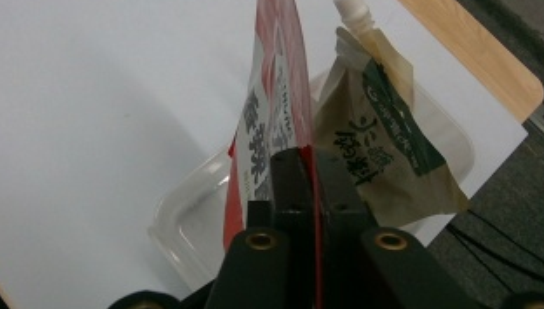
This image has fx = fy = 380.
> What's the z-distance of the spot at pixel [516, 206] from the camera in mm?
1143mm
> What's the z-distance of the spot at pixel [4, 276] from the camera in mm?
303mm
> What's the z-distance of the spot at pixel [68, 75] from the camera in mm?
362mm
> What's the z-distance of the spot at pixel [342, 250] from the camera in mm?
77mm
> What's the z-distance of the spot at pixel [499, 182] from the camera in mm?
1157mm
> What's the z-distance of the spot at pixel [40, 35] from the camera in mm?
370mm
